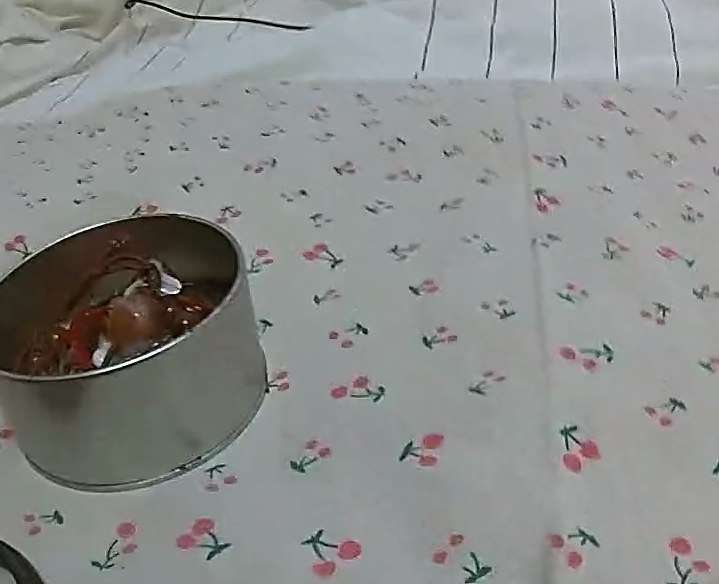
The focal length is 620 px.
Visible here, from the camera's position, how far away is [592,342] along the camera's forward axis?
203mm

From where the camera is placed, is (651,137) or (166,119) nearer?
(651,137)

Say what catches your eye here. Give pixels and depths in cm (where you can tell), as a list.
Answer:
- tin (121, 353)
- rumpled cream duvet (48, 13): 67.4 cm

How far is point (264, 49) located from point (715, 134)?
1.246ft

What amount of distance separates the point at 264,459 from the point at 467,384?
0.225 feet

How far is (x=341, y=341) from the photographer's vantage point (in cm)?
22.5

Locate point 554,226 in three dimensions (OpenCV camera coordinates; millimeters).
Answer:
(87, -33, 269)

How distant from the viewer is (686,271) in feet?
0.770

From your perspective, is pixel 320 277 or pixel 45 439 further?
pixel 320 277

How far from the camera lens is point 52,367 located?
198 millimetres

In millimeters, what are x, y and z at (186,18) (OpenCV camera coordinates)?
(-194, -346, 684)

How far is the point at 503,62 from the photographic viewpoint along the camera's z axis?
1.634 ft

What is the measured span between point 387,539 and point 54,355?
0.450 ft

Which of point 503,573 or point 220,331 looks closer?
point 503,573

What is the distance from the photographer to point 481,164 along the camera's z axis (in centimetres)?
32.1

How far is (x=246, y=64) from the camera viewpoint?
0.511m

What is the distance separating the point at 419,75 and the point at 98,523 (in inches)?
17.31

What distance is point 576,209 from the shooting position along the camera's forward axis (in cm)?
27.9
